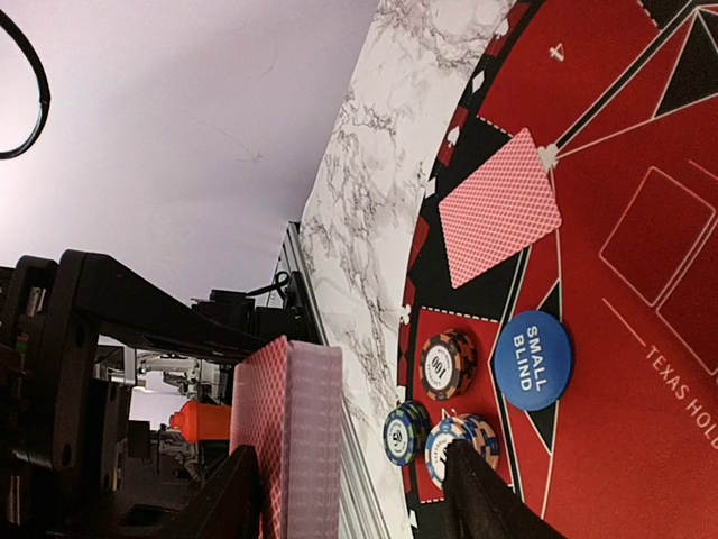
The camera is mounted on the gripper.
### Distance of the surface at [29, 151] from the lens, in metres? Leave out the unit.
0.458

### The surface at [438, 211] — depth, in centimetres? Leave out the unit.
26.3

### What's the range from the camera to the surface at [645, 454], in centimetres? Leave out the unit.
10.7

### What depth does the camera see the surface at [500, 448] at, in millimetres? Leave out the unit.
177

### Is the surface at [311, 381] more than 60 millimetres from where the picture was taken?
Yes

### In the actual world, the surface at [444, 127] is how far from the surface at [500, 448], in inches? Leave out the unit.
8.6

